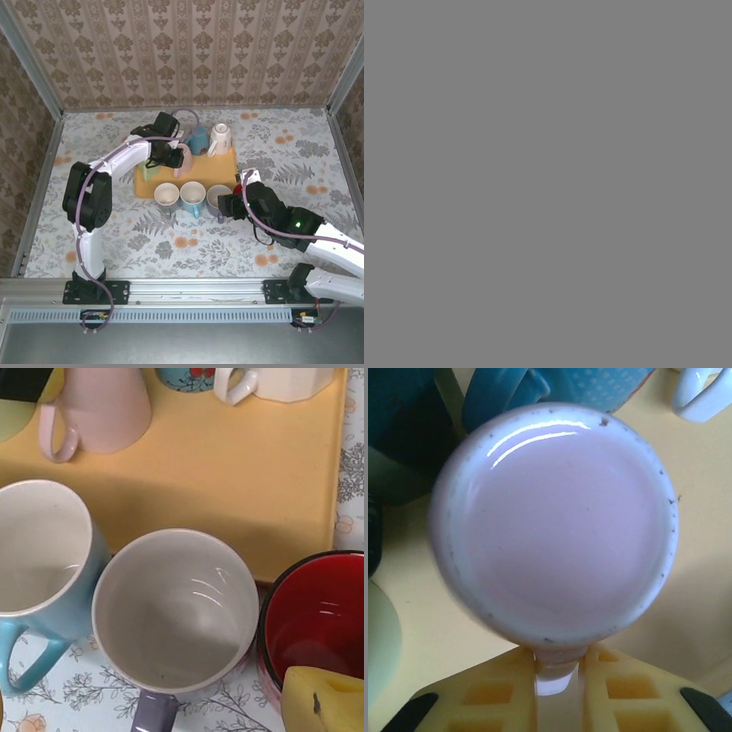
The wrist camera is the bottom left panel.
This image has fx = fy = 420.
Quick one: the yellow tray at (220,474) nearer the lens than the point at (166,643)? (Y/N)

N

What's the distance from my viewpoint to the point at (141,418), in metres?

approx. 0.361 m

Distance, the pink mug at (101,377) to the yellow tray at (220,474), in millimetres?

approx. 121 mm

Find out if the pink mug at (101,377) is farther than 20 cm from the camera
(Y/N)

Y

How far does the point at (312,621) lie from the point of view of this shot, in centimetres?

approx. 27.9 cm

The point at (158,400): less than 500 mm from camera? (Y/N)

Y

